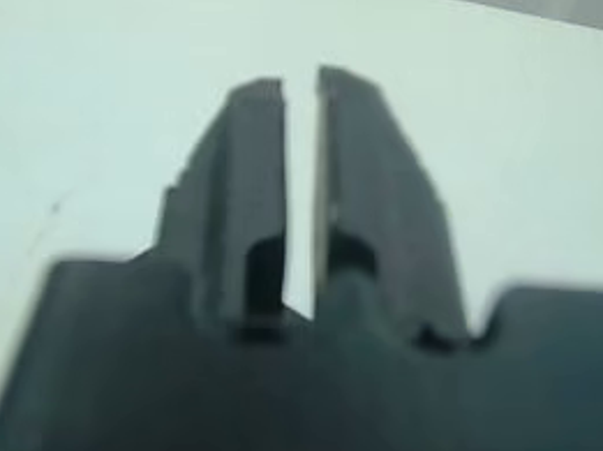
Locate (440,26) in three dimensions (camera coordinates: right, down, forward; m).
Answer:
(0.130, -0.186, 0.623)

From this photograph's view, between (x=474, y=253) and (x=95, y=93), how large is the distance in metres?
0.204

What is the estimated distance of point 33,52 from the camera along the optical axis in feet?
1.209

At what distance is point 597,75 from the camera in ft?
2.013

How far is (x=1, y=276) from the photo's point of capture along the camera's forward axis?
22.9cm

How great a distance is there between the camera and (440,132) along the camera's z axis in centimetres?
41.8

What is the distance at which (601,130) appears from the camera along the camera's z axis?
495 millimetres

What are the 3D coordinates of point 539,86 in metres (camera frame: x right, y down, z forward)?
(0.193, -0.112, 0.543)

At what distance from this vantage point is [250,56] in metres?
0.439

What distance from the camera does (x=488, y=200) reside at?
36.2cm

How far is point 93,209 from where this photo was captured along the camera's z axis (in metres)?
0.269

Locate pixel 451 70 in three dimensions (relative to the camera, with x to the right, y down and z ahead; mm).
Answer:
(117, -120, 519)

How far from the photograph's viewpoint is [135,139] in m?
0.318
